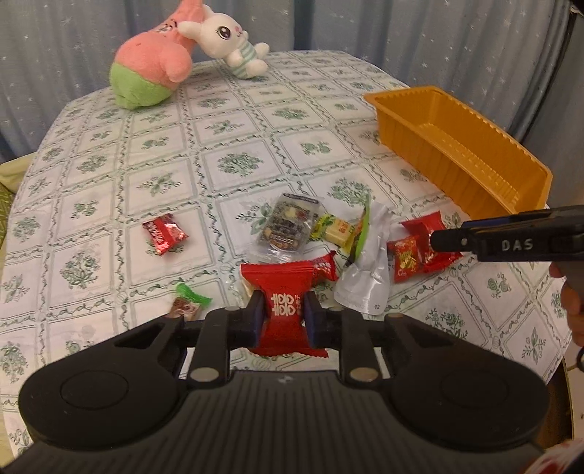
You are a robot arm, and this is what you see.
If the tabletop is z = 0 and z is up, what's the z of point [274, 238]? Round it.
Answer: ~2 cm
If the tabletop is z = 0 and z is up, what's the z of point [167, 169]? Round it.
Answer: ~0 cm
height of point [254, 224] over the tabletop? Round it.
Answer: ~0 cm
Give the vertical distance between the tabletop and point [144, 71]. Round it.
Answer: ~8 cm
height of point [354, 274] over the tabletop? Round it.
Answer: ~2 cm
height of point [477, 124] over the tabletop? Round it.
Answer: ~5 cm
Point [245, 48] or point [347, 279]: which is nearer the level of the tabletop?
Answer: Point [347, 279]
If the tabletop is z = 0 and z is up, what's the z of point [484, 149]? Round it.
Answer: ~2 cm
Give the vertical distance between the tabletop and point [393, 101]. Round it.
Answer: ~5 cm
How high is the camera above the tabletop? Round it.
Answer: ~21 cm
